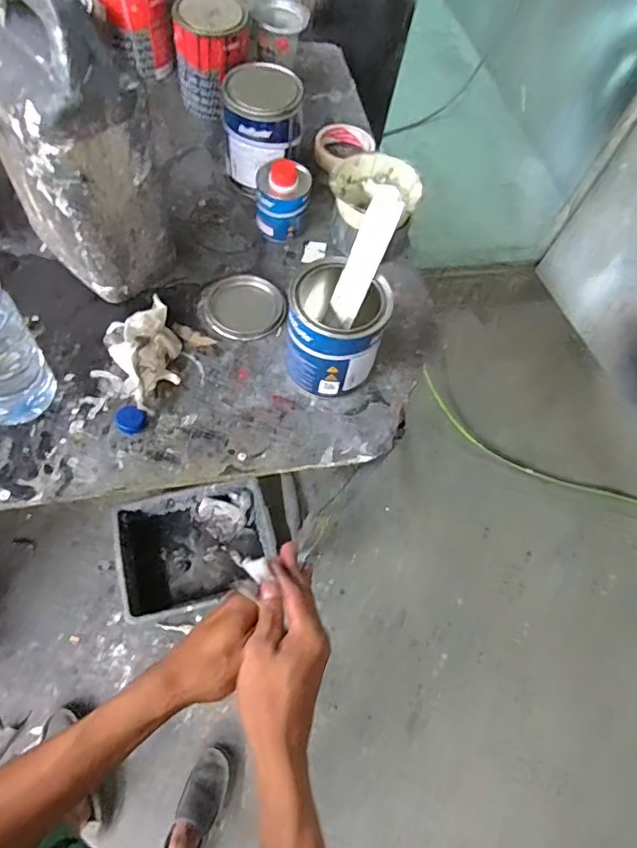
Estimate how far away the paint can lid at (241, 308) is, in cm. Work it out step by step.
Opposite edges: (197, 307), (286, 307)
Physical size ≈ 11.8 cm
Size in the image = 286 - 197 = 89 px
Focal length ≈ 510 px
Depth = focal length × physical size / size in the image = 510 × 11.8 / 89 = 67.6 cm
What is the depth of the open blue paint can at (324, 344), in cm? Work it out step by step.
Opposite edges: (337, 257), (337, 397)
Physical size ≈ 16.2 cm
Size in the image = 397 - 257 = 140 px
Depth = focal length × physical size / size in the image = 510 × 16.2 / 140 = 59.0 cm
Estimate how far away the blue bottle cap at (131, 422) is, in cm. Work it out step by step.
Opposite edges: (114, 420), (147, 420)
Physical size ≈ 3.7 cm
Size in the image = 147 - 114 = 33 px
Depth = focal length × physical size / size in the image = 510 × 3.7 / 33 = 57.2 cm
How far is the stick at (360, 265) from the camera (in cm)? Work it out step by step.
Opposite edges: (393, 186), (338, 327)
Physical size ≈ 16.4 cm
Size in the image = √((393 - 338)² + (327 - 186)²) = 151 px
Depth = focal length × physical size / size in the image = 510 × 16.4 / 151 = 55.4 cm
